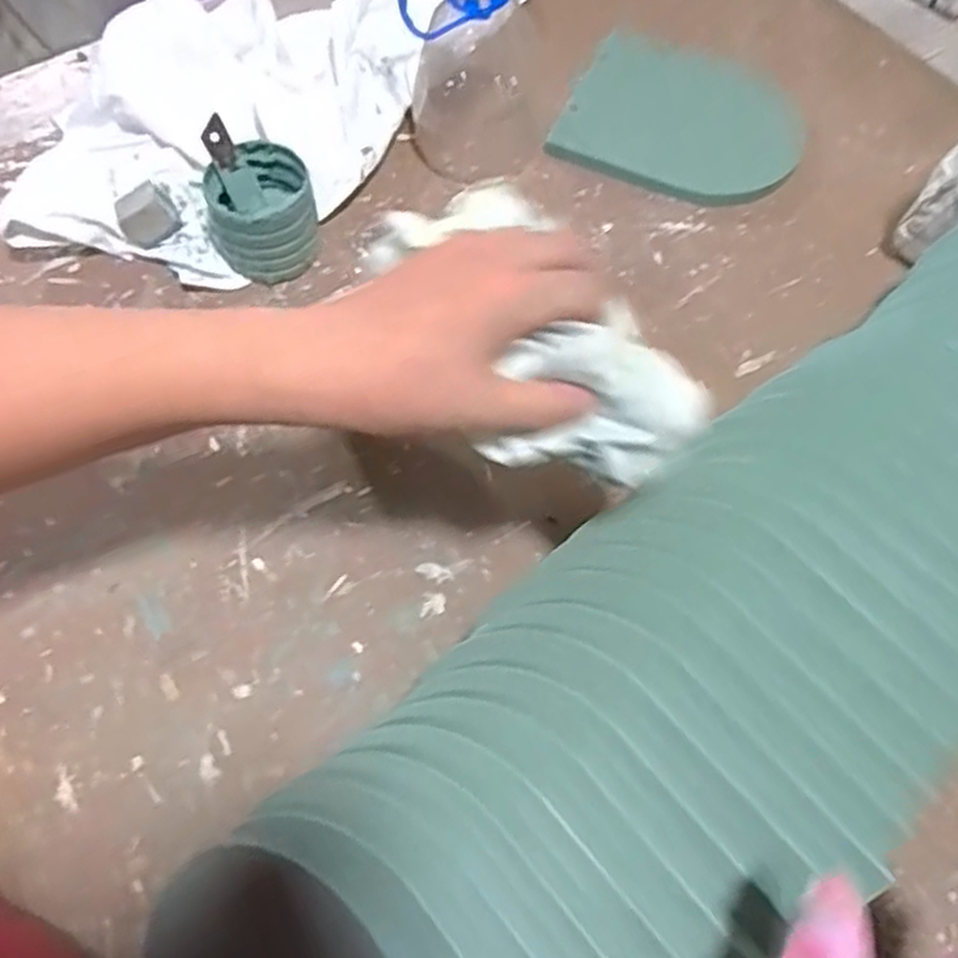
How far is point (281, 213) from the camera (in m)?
0.488
